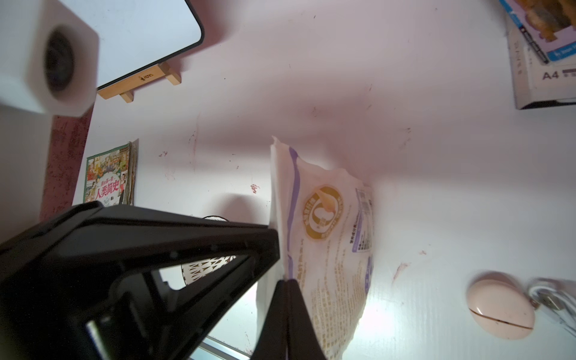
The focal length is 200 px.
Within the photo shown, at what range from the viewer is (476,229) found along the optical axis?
23.1 centimetres

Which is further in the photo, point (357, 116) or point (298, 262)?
point (357, 116)

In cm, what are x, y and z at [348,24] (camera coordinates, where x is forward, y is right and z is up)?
(32.3, 10.2, 22.6)

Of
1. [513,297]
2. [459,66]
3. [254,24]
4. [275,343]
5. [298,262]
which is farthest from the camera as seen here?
[254,24]

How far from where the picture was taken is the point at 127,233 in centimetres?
7.1

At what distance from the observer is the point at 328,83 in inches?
12.63

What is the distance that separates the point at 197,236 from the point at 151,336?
0.136ft

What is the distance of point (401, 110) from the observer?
27.7 centimetres

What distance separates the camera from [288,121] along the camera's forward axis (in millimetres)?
336

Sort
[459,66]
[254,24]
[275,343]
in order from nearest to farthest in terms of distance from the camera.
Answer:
[275,343], [459,66], [254,24]

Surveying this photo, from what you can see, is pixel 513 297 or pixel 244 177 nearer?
pixel 513 297

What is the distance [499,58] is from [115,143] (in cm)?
72.5

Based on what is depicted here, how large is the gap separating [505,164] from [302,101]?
266 millimetres

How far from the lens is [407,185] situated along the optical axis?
0.859 feet

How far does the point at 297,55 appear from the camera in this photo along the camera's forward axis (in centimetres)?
34.8

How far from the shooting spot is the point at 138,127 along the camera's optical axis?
0.474 meters

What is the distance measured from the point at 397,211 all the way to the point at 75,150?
0.820 m

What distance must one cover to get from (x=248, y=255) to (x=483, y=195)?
28.4 cm

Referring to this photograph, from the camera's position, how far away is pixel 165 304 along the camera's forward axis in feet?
0.314

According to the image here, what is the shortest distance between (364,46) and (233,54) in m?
0.245

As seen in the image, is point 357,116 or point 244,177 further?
point 244,177

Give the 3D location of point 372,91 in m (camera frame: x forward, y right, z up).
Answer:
(0.294, 0.128, 0.116)

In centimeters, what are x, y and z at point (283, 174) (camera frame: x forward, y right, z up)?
(10.2, 0.0, 0.1)
